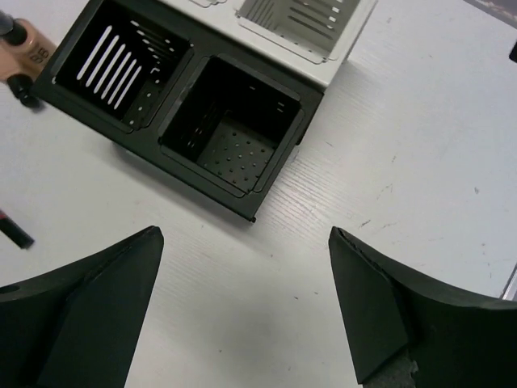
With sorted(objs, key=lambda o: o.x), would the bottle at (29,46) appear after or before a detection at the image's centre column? before
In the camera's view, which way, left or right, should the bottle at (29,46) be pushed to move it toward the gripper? right
